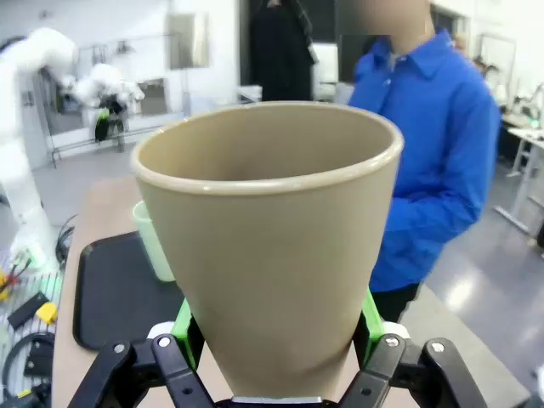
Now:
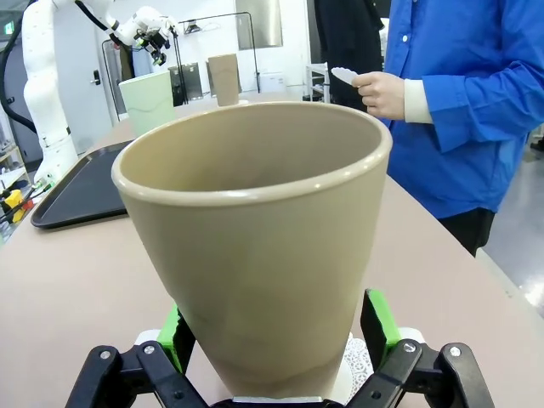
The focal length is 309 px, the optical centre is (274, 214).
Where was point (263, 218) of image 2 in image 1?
moved
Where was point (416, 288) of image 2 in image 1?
hidden
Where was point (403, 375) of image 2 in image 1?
on the gripper
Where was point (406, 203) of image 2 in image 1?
hidden
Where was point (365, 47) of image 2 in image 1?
[300, 84]
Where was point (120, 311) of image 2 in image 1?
out of view
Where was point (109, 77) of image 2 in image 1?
[40, 99]
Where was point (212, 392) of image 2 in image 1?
out of view
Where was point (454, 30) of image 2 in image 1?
[408, 163]
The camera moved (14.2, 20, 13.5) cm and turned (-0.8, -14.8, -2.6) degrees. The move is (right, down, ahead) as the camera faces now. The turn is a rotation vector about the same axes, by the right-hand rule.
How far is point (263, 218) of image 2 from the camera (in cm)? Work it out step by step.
In image 1: it moved, so can't triangulate
Estimated depth ≈ 6.0 cm
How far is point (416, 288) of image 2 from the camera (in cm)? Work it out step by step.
In image 1: hidden, so can't triangulate
Estimated depth ≈ 23.4 cm
